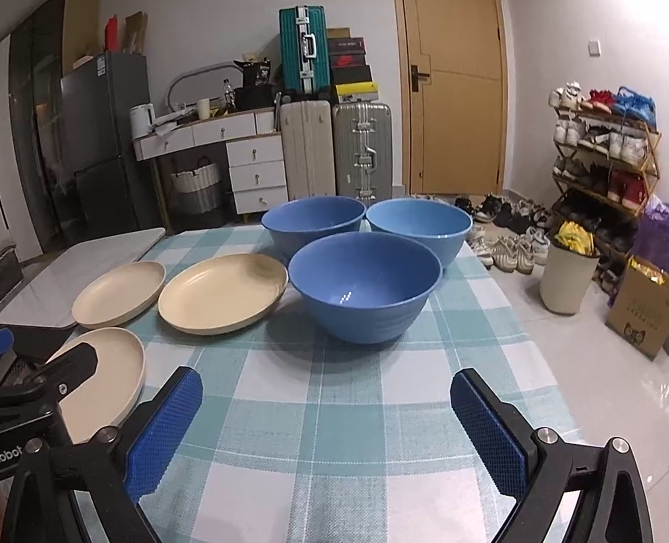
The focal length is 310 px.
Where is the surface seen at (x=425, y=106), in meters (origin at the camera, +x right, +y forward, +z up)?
(0.691, 1.993, 1.257)

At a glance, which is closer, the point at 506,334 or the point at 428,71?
the point at 506,334

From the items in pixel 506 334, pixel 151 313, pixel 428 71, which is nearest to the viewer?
pixel 506 334

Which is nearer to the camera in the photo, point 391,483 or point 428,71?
point 391,483

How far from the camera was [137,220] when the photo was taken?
5.804 feet

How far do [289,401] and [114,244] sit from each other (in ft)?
3.440

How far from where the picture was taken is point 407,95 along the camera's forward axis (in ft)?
6.402

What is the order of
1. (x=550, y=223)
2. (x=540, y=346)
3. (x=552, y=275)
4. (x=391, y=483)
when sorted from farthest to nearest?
(x=550, y=223) → (x=552, y=275) → (x=540, y=346) → (x=391, y=483)

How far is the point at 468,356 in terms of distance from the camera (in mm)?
311

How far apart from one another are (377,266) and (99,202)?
2205 millimetres

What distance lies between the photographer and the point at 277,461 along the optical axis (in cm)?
22.0

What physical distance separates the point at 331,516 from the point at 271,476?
0.062m

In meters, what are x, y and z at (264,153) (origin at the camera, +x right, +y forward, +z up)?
(-0.411, 1.689, 0.709)

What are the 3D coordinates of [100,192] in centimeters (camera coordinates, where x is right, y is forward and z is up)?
(-164.4, 163.2, 58.4)

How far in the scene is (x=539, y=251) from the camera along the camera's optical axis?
1.271 m

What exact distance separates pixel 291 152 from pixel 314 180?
220 millimetres

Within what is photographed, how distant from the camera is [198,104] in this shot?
1.510 metres

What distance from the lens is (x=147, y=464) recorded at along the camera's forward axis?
2.31 inches

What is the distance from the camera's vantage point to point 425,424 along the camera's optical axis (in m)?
0.246

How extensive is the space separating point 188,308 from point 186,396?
1.203 feet

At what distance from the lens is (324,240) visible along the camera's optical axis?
1.288 feet

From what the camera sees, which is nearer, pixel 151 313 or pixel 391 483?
pixel 391 483

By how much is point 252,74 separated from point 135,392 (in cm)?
181.0
